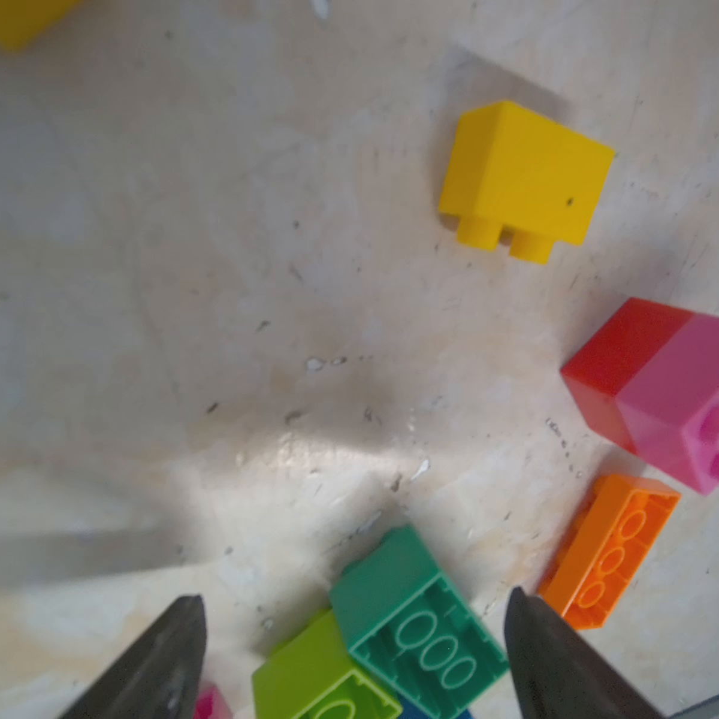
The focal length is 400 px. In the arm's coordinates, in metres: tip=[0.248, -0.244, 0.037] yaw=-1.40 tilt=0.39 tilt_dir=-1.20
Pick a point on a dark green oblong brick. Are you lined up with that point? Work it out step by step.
Dark green oblong brick: at (413, 617)
Going straight down, the gripper lands at: (317, 540)
Offset right in the picture ~ 0.020 m
Offset up in the picture ~ -0.014 m
Picture right, in the arm's axes = (cos(yaw), sin(yaw)) = (cos(-1.40), sin(-1.40)) = (0.170, -0.985)
Picture up, in the arm's axes = (-sin(yaw), cos(yaw)) = (0.985, 0.170)
Move = offset right * picture right + offset up * picture up = 0.020 * (0.170, -0.985) + (-0.014) * (0.985, 0.170) = (-0.010, -0.022) m
Target = tip + move = (0.248, -0.244) + (-0.010, -0.022) = (0.238, -0.266) m
Length of the move = sqrt((-0.010)**2 + (-0.022)**2) = 0.024 m
Lined up (within 0.02 m)? 0.024 >= 0.02, so no
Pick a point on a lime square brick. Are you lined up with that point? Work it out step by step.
Lime square brick: at (313, 673)
Going straight down, the gripper lands at: (317, 540)
Offset right in the picture ~ -0.007 m
Offset up in the picture ~ -0.032 m
Picture right, in the arm's axes = (cos(yaw), sin(yaw)) = (cos(-1.40), sin(-1.40)) = (0.170, -0.985)
Picture up, in the arm's axes = (-sin(yaw), cos(yaw)) = (0.985, 0.170)
Move = offset right * picture right + offset up * picture up = -0.007 * (0.170, -0.985) + (-0.032) * (0.985, 0.170) = (-0.033, 0.001) m
Target = tip + move = (0.248, -0.244) + (-0.033, 0.001) = (0.215, -0.243) m
Length of the move = sqrt((-0.033)**2 + 0.001**2) = 0.033 m
Lined up (within 0.02 m)? 0.033 >= 0.02, so no
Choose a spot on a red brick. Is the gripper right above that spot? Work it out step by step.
Red brick: at (609, 355)
Going straight down, the gripper lands at: (317, 540)
Offset right in the picture ~ 0.087 m
Offset up in the picture ~ 0.045 m
Picture right, in the arm's axes = (cos(yaw), sin(yaw)) = (cos(-1.40), sin(-1.40)) = (0.170, -0.985)
Picture up, in the arm's axes = (-sin(yaw), cos(yaw)) = (0.985, 0.170)
Move = offset right * picture right + offset up * picture up = 0.087 * (0.170, -0.985) + 0.045 * (0.985, 0.170) = (0.059, -0.078) m
Target = tip + move = (0.248, -0.244) + (0.059, -0.078) = (0.307, -0.322) m
Length of the move = sqrt(0.059**2 + (-0.078)**2) = 0.098 m
Lined up (within 0.02 m)? 0.098 >= 0.02, so no
